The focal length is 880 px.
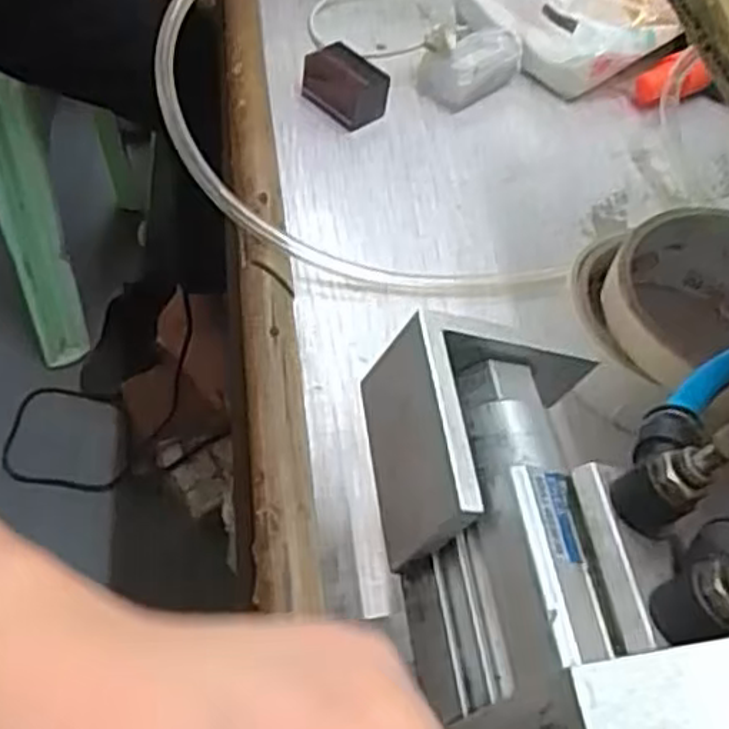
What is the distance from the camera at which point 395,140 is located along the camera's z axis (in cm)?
43.0

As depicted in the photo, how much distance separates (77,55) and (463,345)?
0.687 m

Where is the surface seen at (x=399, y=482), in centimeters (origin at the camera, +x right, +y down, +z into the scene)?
(0.9, 3.0, 23.0)

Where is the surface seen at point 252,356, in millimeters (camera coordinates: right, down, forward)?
(-43, -3, 334)

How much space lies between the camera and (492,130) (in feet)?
1.456

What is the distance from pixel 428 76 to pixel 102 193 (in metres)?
1.064

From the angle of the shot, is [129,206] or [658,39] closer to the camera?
[658,39]

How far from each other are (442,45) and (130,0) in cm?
40.7

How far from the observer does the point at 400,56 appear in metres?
0.443

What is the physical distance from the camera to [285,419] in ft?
1.029

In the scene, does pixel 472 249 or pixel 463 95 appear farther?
pixel 463 95

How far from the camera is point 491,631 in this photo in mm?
204

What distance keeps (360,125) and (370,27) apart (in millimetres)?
92

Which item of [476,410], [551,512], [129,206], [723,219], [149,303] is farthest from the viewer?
[129,206]

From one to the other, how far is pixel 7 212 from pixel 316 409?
0.831 meters

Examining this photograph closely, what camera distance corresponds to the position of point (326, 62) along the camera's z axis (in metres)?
0.431

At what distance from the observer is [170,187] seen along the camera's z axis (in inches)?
53.36

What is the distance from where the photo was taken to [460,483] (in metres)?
0.209

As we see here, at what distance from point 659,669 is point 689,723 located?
1.0 cm

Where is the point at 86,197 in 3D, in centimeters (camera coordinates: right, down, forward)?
(-45.7, -27.3, 139.6)

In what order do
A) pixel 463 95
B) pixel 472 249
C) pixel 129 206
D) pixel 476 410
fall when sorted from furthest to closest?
pixel 129 206, pixel 463 95, pixel 472 249, pixel 476 410

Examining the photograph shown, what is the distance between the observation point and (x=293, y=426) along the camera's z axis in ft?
1.021
